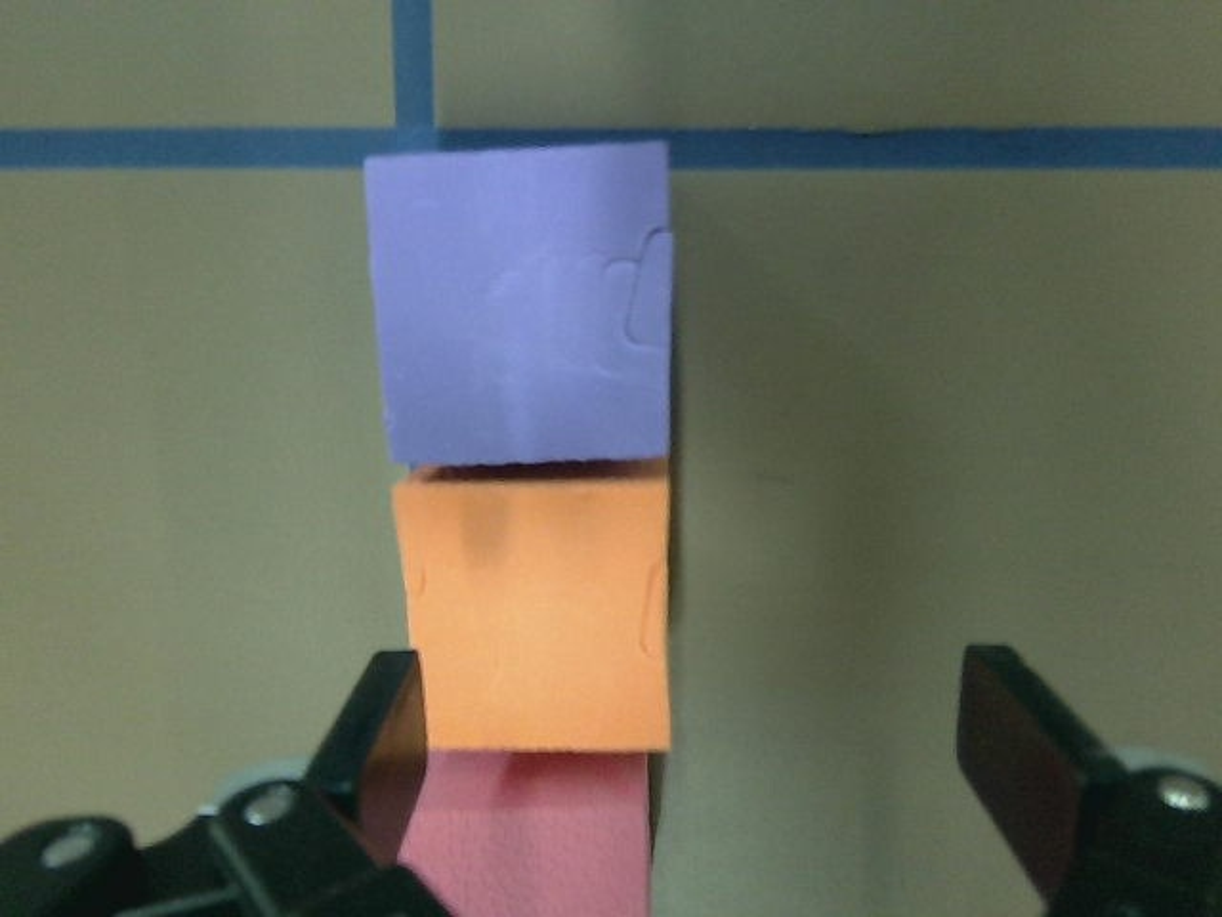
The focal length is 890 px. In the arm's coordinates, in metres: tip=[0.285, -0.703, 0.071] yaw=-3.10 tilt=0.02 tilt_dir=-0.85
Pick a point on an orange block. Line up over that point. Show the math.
Orange block: at (531, 562)
Spot straight below the gripper: (681, 548)
Error right in the image ≈ -0.030 m
Error up in the image ≈ 0.015 m
Image right, in the arm's axes = (cos(yaw), sin(yaw)) = (cos(-3.10), sin(-3.10)) = (-0.999, -0.042)
Image up, in the arm's axes = (-sin(yaw), cos(yaw)) = (0.042, -0.999)
Move = error right × image right + error up × image up = -0.030 × (-0.999, -0.042) + 0.015 × (0.042, -0.999) = (0.031, -0.014) m
New position = tip + move = (0.285, -0.703) + (0.031, -0.014) = (0.316, -0.717) m
Length of the move = √(0.031² + (-0.014)²) = 0.034 m
Already lined up (within 0.02 m)? 0.034 ≥ 0.02, so no
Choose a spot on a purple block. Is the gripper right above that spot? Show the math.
Purple block: at (520, 262)
Spot straight below the gripper: (681, 548)
Error right in the image ≈ -0.030 m
Error up in the image ≈ 0.072 m
Image right, in the arm's axes = (cos(yaw), sin(yaw)) = (cos(-3.10), sin(-3.10)) = (-0.999, -0.042)
Image up, in the arm's axes = (-sin(yaw), cos(yaw)) = (0.042, -0.999)
Move = error right × image right + error up × image up = -0.030 × (-0.999, -0.042) + 0.072 × (0.042, -0.999) = (0.033, -0.071) m
New position = tip + move = (0.285, -0.703) + (0.033, -0.071) = (0.318, -0.774) m
Length of the move = √(0.033² + (-0.071)²) = 0.078 m
Lined up (within 0.02 m)? 0.078 ≥ 0.02, so no
